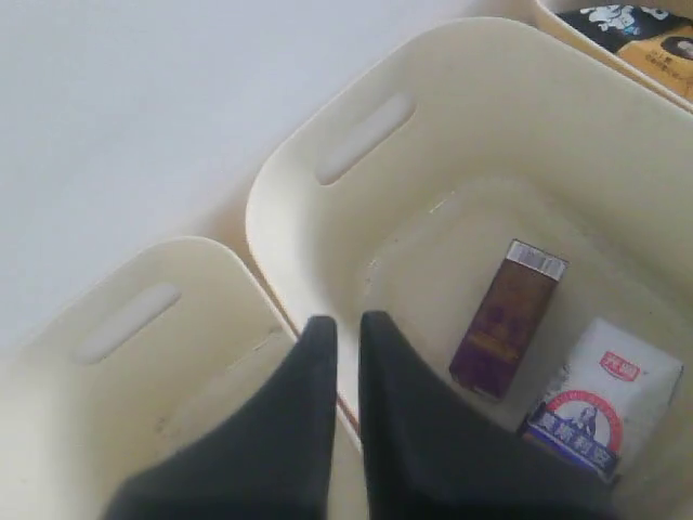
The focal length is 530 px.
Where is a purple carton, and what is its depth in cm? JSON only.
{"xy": [504, 321], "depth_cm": 30.0}
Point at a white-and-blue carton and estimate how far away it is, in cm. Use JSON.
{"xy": [601, 401], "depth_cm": 24.8}
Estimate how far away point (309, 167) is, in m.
0.299
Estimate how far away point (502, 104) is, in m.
0.297
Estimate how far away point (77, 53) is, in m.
0.210
